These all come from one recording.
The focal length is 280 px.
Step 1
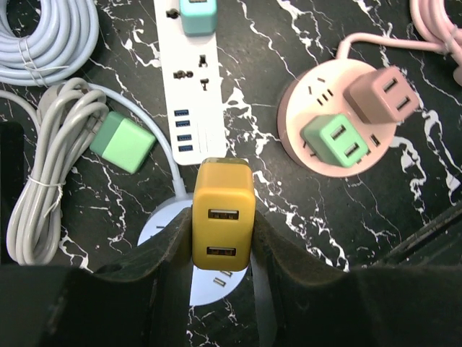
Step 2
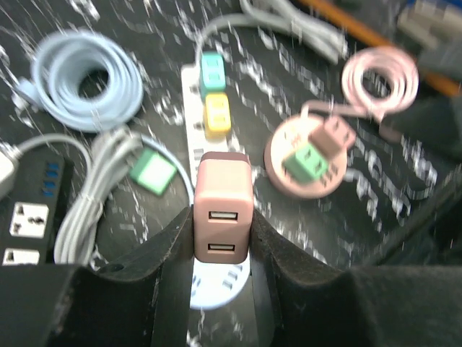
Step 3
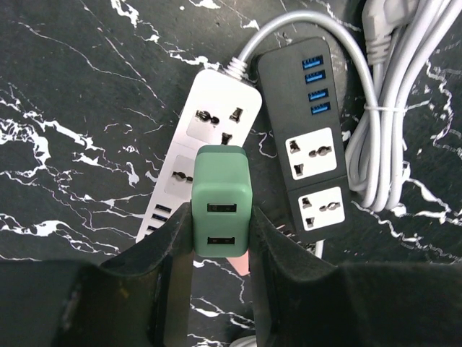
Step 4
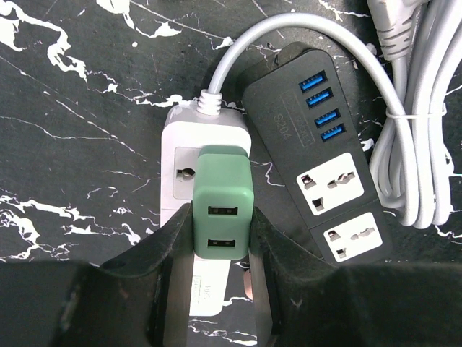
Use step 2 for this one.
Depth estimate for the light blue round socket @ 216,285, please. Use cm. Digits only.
32.7
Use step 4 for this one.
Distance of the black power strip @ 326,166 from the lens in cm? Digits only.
16.3
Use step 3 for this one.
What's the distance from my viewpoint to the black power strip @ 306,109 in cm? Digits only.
19.5
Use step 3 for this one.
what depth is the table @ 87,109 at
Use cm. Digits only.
22.1
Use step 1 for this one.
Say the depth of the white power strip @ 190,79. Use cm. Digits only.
24.3
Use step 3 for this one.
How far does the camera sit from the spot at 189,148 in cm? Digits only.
20.4
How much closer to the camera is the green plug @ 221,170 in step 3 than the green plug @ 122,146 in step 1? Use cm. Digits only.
12.4
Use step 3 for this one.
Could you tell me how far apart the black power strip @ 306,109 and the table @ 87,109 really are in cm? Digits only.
16.7
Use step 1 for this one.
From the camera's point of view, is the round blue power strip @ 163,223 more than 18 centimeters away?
No.
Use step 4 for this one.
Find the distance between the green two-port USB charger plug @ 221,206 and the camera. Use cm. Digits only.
12.3
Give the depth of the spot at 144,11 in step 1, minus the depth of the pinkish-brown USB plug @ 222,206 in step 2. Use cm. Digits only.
13.8
